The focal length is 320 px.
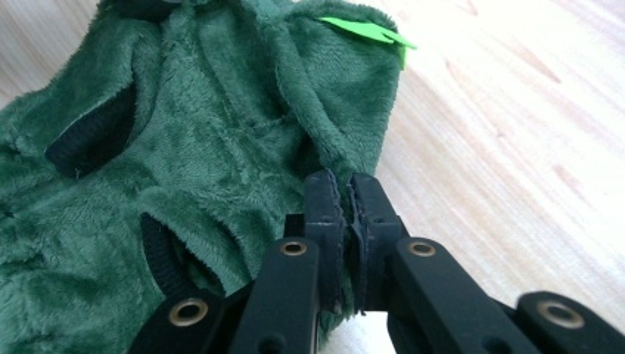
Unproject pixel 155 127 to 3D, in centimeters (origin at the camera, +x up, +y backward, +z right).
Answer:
(1.9, -12.1, -5.9)

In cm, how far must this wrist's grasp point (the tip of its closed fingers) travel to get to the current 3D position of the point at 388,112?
3.6

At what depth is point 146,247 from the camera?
0.09 meters

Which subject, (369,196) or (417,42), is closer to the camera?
(369,196)

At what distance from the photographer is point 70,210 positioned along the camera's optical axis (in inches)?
4.32

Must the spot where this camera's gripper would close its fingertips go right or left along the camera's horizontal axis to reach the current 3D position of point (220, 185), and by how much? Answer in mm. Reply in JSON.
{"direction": "left", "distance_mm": 38}

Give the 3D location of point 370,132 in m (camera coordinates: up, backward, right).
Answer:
(0.015, -0.112, 0.020)

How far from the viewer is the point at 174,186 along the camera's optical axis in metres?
0.11

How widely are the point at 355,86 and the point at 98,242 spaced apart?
0.349ft

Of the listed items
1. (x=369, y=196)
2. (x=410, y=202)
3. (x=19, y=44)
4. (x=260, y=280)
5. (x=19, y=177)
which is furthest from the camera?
(x=19, y=44)

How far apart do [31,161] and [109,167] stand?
24 millimetres

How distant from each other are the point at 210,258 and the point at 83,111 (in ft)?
0.21

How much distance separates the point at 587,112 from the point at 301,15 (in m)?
0.19

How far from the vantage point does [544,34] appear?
221mm

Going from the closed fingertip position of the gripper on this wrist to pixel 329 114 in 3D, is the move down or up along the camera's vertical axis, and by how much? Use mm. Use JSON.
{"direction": "up", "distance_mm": 28}

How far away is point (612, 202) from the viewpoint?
178mm

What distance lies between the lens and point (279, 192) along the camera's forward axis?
98 millimetres

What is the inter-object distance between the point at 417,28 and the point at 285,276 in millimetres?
211

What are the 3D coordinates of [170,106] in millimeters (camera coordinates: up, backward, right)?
(26, -119, -53)

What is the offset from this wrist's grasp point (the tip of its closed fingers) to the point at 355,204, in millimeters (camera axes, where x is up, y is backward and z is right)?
(-1, 26, 3)

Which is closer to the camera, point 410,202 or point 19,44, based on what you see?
point 410,202

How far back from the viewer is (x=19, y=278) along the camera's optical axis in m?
0.10

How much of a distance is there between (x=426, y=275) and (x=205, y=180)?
0.07 m

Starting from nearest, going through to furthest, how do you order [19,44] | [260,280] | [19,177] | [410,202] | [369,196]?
[260,280] → [369,196] → [19,177] → [410,202] → [19,44]

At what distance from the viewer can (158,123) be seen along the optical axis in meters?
0.12

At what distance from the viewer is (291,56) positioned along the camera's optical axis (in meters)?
0.11

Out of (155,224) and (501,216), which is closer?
(155,224)
